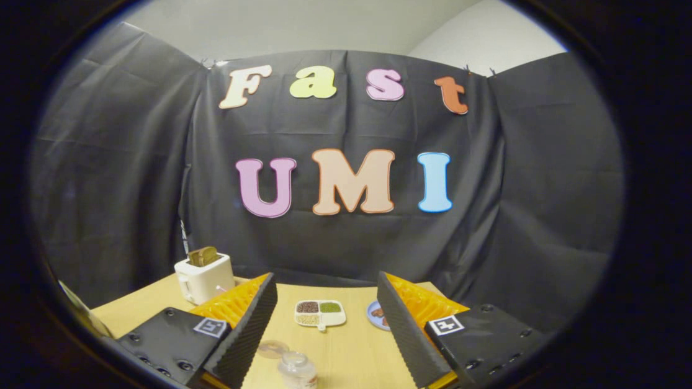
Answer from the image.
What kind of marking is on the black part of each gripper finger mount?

A square black-and-white marker

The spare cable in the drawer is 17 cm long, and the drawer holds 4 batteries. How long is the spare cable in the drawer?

The spare cable in the drawer is 17 cm long.

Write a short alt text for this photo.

A robot gripper reaches over a wooden table with kitchen items in front of a black curtain with colourful letters.

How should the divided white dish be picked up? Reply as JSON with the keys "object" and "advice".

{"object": "divided white dish", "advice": "Keep it level and move it slowly so the contents don't spill or mix."}

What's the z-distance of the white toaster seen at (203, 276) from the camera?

About 44.9 cm.

